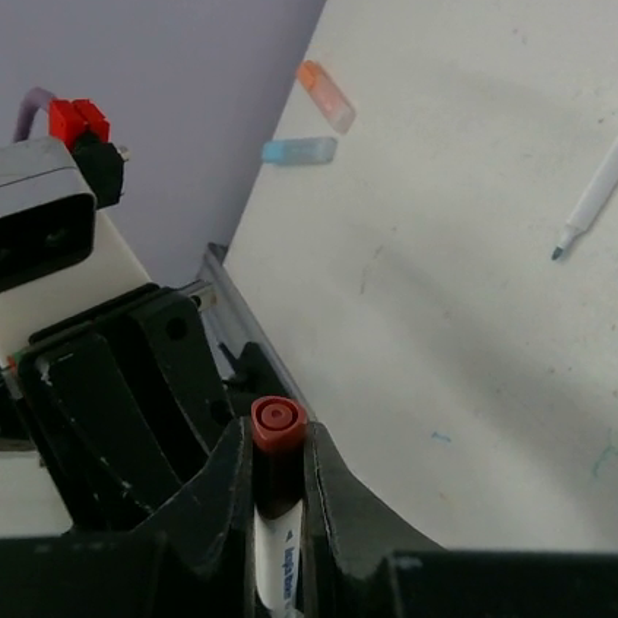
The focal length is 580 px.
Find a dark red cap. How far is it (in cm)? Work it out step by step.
Location: (279, 421)
Endpoints: (253, 425), (306, 425)
Size in pixels = 306 − 253 = 53 px
Physical size ≈ 1.2 cm
Distance from the camera = focal length × physical size ÷ size in pixels = 580 × 1.2 ÷ 53 = 13.1 cm
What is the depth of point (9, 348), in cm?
18.4
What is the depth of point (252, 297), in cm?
62.7
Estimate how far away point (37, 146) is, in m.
0.165
